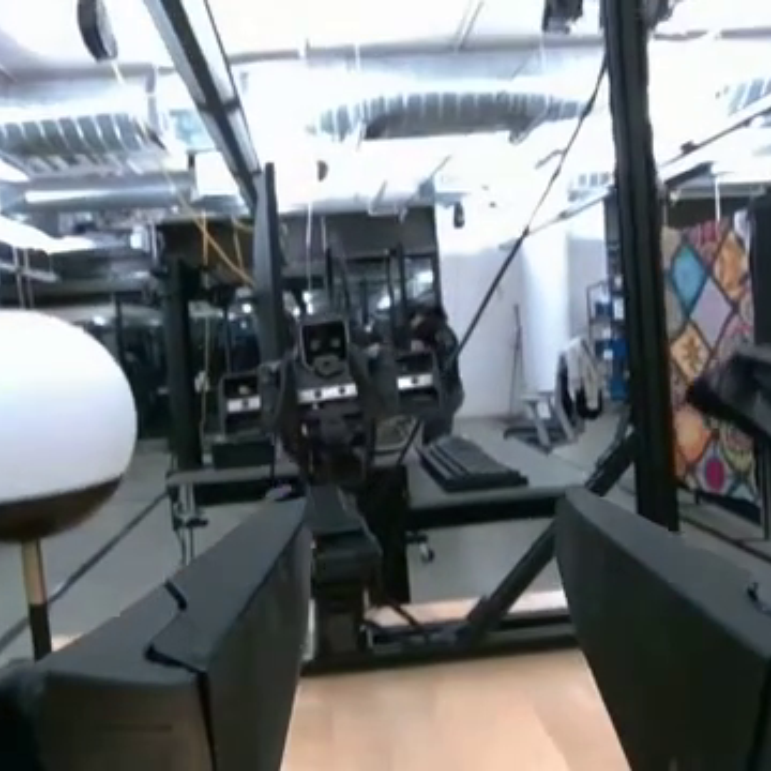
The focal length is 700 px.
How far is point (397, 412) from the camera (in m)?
0.561
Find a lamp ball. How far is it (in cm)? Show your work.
Location: (7, 418)
Opposite edges: (7, 311), (7, 540)
Size in the image = 540 - 311 = 229 px
Actual size ~ 19.0 cm
Depth = focal length * actual size / size in the image = 700 * 19.0 / 229 = 58.1 cm
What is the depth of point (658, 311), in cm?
74.7
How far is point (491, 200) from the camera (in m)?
5.276
